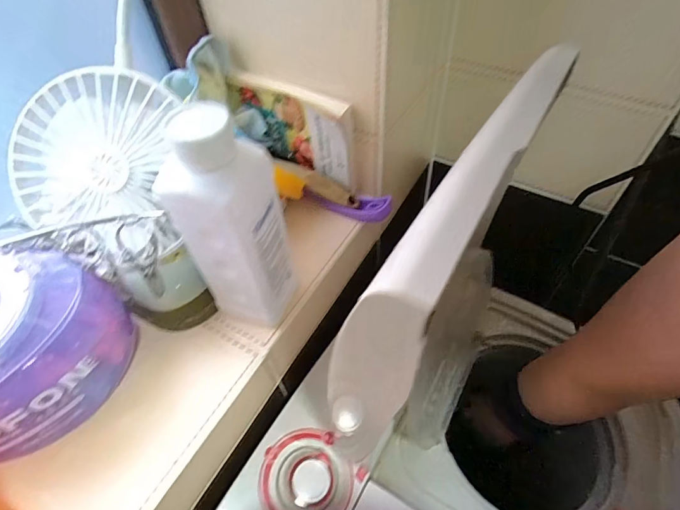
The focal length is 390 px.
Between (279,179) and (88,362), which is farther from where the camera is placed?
(279,179)

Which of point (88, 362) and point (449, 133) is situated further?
point (449, 133)

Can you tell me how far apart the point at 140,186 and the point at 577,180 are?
49.0 centimetres

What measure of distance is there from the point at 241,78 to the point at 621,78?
39.9cm

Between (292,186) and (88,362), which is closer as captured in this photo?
(88,362)

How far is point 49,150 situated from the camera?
1.036 ft

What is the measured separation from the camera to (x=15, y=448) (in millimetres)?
289

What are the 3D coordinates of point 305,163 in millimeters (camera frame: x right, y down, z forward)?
(-41, -107, 462)

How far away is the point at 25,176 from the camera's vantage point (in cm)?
32.0

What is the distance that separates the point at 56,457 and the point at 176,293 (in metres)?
0.153

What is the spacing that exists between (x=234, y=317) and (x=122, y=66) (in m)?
0.228

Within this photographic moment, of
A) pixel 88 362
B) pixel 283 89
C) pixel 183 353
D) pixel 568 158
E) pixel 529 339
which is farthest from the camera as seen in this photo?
pixel 529 339

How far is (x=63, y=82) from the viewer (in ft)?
1.016

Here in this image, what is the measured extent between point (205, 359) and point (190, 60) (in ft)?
0.957

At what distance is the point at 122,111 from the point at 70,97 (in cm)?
3.9

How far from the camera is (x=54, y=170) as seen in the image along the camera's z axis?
0.321 meters

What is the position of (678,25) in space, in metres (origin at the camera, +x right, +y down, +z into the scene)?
(0.308, -0.208, 0.346)

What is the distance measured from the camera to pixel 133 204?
317 millimetres

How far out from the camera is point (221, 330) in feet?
1.224

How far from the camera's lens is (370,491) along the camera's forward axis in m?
0.380

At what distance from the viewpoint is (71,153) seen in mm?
317

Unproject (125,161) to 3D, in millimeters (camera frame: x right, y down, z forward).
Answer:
(-167, -73, 312)

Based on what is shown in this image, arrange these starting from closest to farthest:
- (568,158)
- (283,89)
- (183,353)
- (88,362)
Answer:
1. (88,362)
2. (183,353)
3. (283,89)
4. (568,158)
